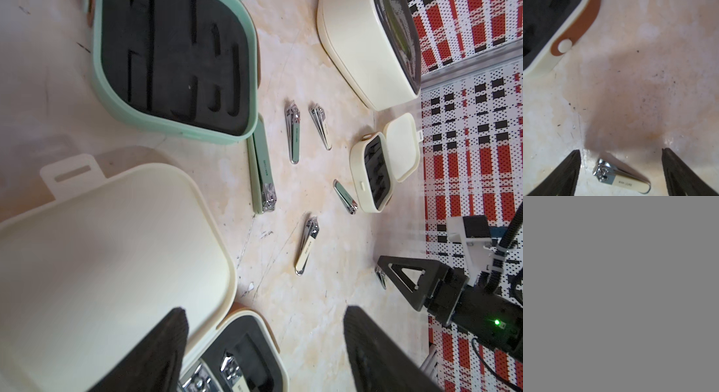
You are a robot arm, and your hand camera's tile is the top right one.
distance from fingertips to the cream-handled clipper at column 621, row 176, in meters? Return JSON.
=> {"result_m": 0.020}
